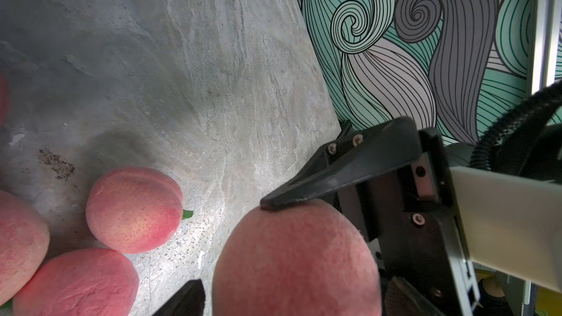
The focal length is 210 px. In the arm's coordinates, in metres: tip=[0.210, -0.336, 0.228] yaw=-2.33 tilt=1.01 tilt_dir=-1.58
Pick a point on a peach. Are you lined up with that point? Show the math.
Peach: pixel (296, 282)
Going straight down, the gripper lands at: (165, 243)
Offset right in the picture ≈ -0.019 m (measured in the arm's xy plane; from this camera angle, the point appears right of the landing spot)
Offset up in the picture ≈ 0.010 m (measured in the arm's xy plane; from this camera angle, the point appears below the landing spot)
Picture right, in the arm's axes = (cos(yaw), sin(yaw)) = (cos(-2.33), sin(-2.33)) = (-0.688, -0.725)
Picture up, in the arm's axes = (-sin(yaw), cos(yaw)) = (0.725, -0.688)
Move = offset right × picture right + offset up × picture up = -0.019 × (-0.688, -0.725) + 0.010 × (0.725, -0.688) = (0.020, 0.007) m
New position = tip + move = (0.210, -0.336) + (0.020, 0.007) = (0.230, -0.329) m
Length of the move = √(0.020² + 0.007²) = 0.021 m
Lined up (within 0.02 m)? 0.021 ≥ 0.02, so no
